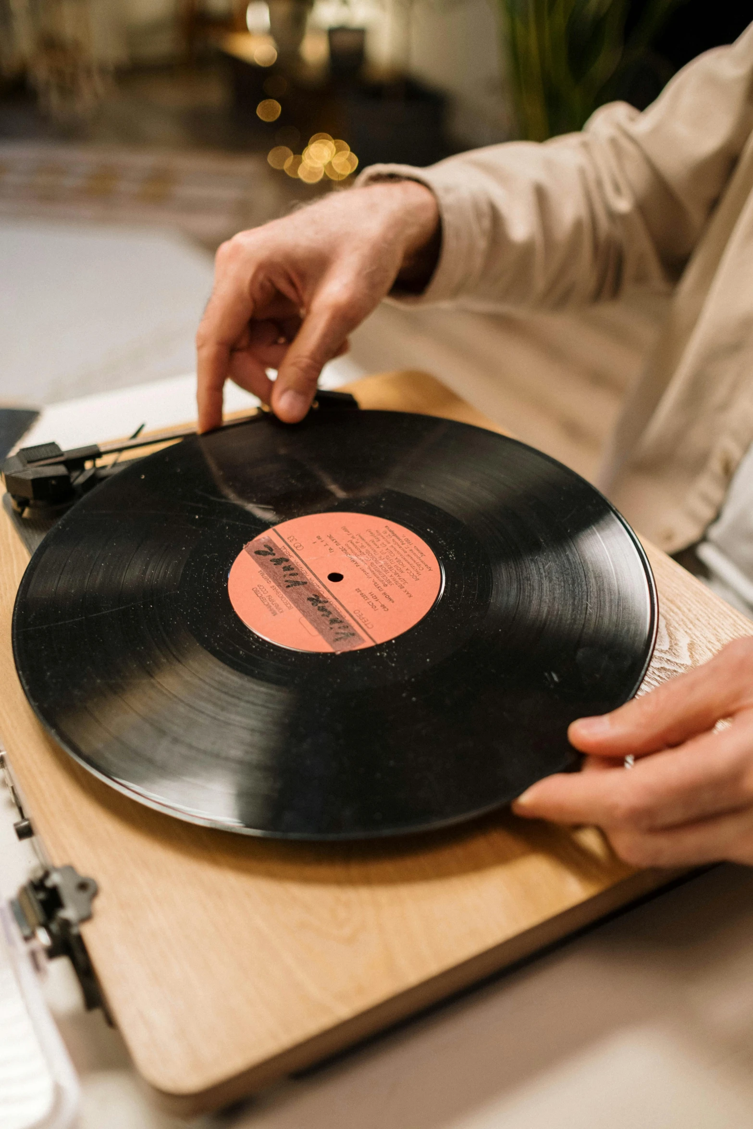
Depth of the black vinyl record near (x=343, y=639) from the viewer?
536 millimeters.
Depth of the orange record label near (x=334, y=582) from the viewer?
569 millimeters.
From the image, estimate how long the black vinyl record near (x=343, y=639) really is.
293 millimeters.
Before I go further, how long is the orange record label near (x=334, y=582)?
102 millimeters.
